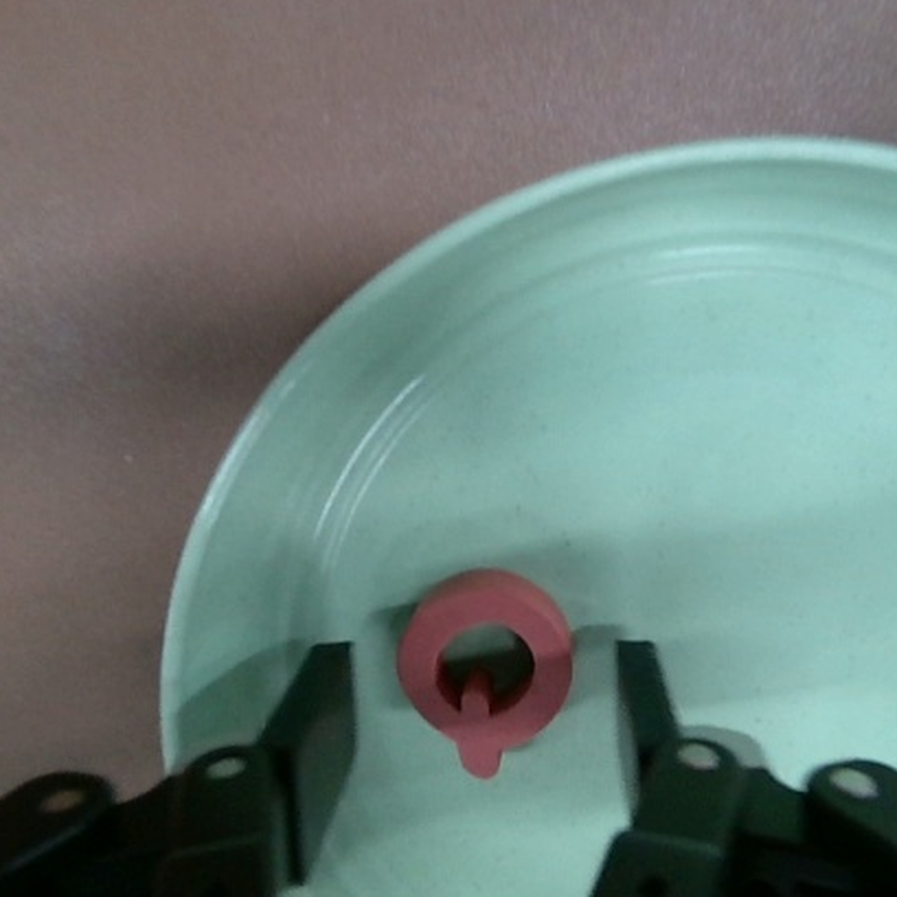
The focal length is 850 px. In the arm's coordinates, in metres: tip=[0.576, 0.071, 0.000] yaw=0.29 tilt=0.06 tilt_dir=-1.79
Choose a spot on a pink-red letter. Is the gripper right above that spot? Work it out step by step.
Pink-red letter: at (479, 663)
Going straight down, the gripper lands at: (482, 683)
Offset right in the picture ≈ 0.000 m
Offset up in the picture ≈ 0.003 m
Picture right, in the arm's axes = (cos(yaw), sin(yaw)) = (cos(0.29), sin(0.29)) = (0.958, 0.286)
Picture up, in the arm's axes = (-sin(yaw), cos(yaw)) = (-0.286, 0.958)
Move = offset right × picture right + offset up × picture up = 0.000 × (0.958, 0.286) + 0.003 × (-0.286, 0.958) = (-0.001, 0.003) m
Goal = tip + move = (0.576, 0.071) + (-0.001, 0.003) = (0.575, 0.074) m
Distance to move = √((-0.001)² + 0.003²) = 0.003 m
Lined up (within 0.02 m)? 0.003 < 0.02, so yes
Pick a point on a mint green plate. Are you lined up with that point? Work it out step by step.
Mint green plate: at (882, 505)
Going straight down, the gripper lands at: (482, 683)
Offset right in the picture ≈ 0.075 m
Offset up in the picture ≈ 0.035 m
Picture right, in the arm's axes = (cos(yaw), sin(yaw)) = (cos(0.29), sin(0.29)) = (0.958, 0.286)
Picture up, in the arm's axes = (-sin(yaw), cos(yaw)) = (-0.286, 0.958)
Move = offset right × picture right + offset up × picture up = 0.075 × (0.958, 0.286) + 0.035 × (-0.286, 0.958) = (0.062, 0.055) m
Goal = tip + move = (0.576, 0.071) + (0.062, 0.055) = (0.638, 0.126) m
Distance to move = √(0.062² + 0.055²) = 0.083 m
Lined up (within 0.02 m)? 0.083 ≥ 0.02, so no
